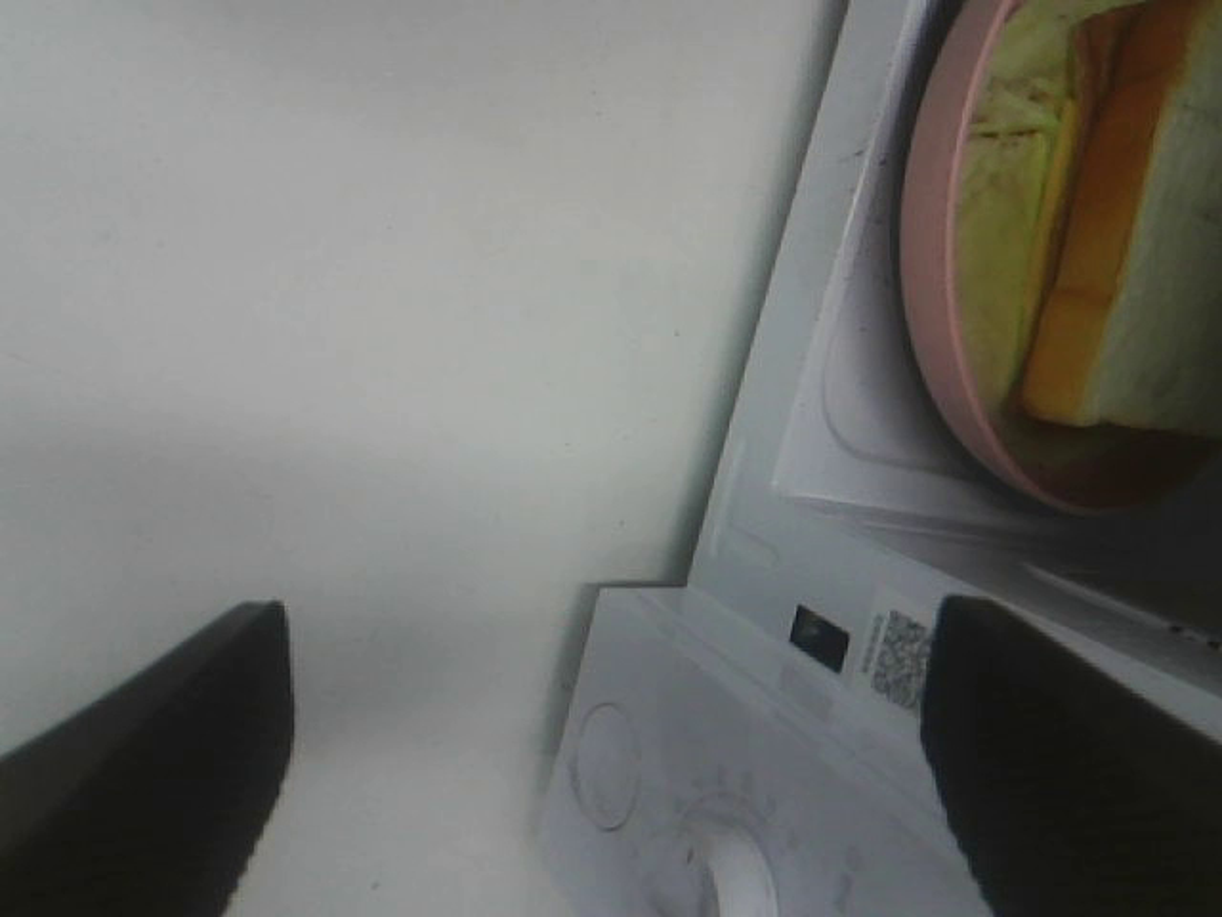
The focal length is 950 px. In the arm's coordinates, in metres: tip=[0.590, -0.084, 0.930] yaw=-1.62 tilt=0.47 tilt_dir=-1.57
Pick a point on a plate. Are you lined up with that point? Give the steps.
Plate: at (930, 287)
Going straight down, the gripper lands at: (307, 339)
Gap right in the picture ≈ 0.163 m
Gap up in the picture ≈ 0.015 m
Picture right, in the arm's axes = (cos(yaw), sin(yaw)) = (cos(-1.62), sin(-1.62)) = (-0.049, -0.999)
Picture up, in the arm's axes = (-sin(yaw), cos(yaw)) = (0.999, -0.049)
Move = gap right × picture right + gap up × picture up = 0.163 × (-0.049, -0.999) + 0.015 × (0.999, -0.049) = (0.007, -0.164) m
Target = tip + move = (0.590, -0.084) + (0.007, -0.164) = (0.597, -0.248) m
Length of the move = √(0.007² + (-0.164)²) = 0.164 m
Lined up (within 0.02 m)? 0.164 ≥ 0.02, so no
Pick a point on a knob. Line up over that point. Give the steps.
Knob: at (736, 877)
Going straight down, the gripper lands at: (307, 339)
Gap right in the picture ≈ 0.063 m
Gap up in the picture ≈ -0.109 m
Picture right, in the arm's axes = (cos(yaw), sin(yaw)) = (cos(-1.62), sin(-1.62)) = (-0.049, -0.999)
Picture up, in the arm's axes = (-sin(yaw), cos(yaw)) = (0.999, -0.049)
Move = gap right × picture right + gap up × picture up = 0.063 × (-0.049, -0.999) + (-0.109) × (0.999, -0.049) = (-0.112, -0.058) m
Target = tip + move = (0.590, -0.084) + (-0.112, -0.058) = (0.478, -0.142) m
Length of the move = √((-0.112)² + (-0.058)²) = 0.126 m
Already lined up (within 0.02 m)? 0.126 ≥ 0.02, so no
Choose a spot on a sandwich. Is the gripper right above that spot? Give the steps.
Sandwich: at (1098, 230)
Going straight down, the gripper lands at: (307, 339)
Gap right in the picture ≈ 0.214 m
Gap up in the picture ≈ 0.030 m
Picture right, in the arm's axes = (cos(yaw), sin(yaw)) = (cos(-1.62), sin(-1.62)) = (-0.049, -0.999)
Picture up, in the arm's axes = (-sin(yaw), cos(yaw)) = (0.999, -0.049)
Move = gap right × picture right + gap up × picture up = 0.214 × (-0.049, -0.999) + 0.030 × (0.999, -0.049) = (0.019, -0.215) m
Target = tip + move = (0.590, -0.084) + (0.019, -0.215) = (0.609, -0.299) m
Length of the move = √(0.019² + (-0.215)²) = 0.216 m
Lined up (within 0.02 m)? 0.216 ≥ 0.02, so no
